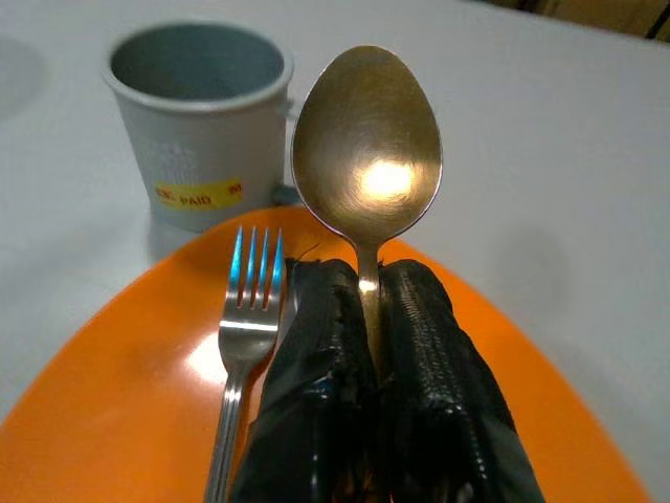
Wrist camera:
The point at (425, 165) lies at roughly 122mm from the camera.
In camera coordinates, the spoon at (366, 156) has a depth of 121mm.
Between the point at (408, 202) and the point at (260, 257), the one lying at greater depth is the point at (260, 257).
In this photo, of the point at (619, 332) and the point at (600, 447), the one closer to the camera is the point at (600, 447).
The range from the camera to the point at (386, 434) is 66mm.
